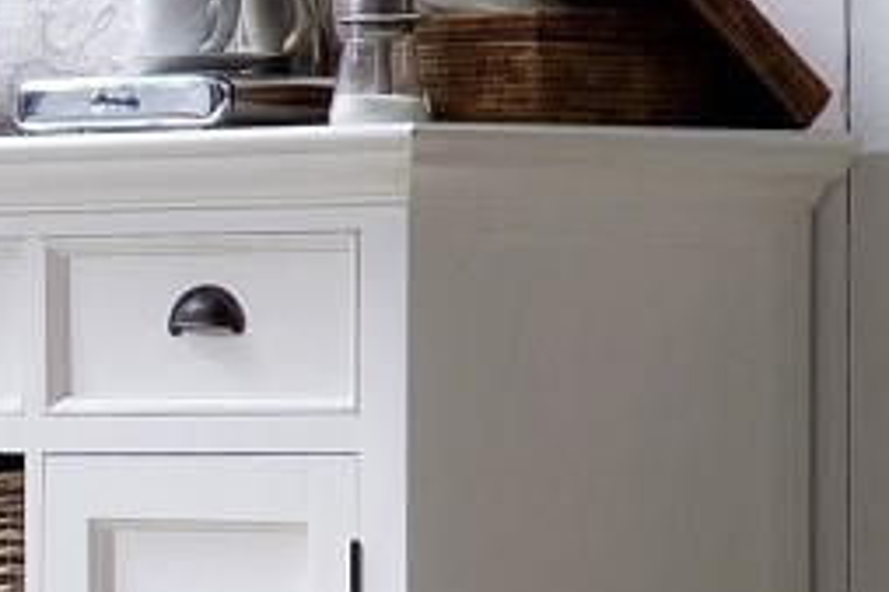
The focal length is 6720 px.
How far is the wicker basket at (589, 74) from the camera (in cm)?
542.9
